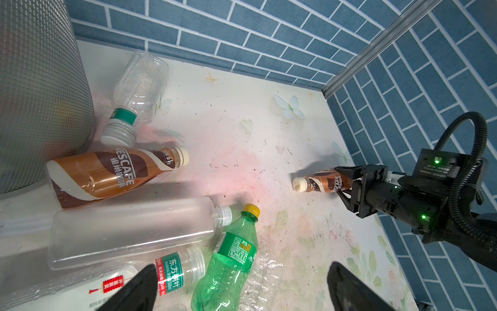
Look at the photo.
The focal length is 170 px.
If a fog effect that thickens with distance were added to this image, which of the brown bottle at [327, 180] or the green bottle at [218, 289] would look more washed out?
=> the brown bottle
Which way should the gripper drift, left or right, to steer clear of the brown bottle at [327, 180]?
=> left
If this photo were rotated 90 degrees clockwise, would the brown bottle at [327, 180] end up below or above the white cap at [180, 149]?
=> below
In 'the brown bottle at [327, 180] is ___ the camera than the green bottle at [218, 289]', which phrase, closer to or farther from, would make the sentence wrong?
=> closer to
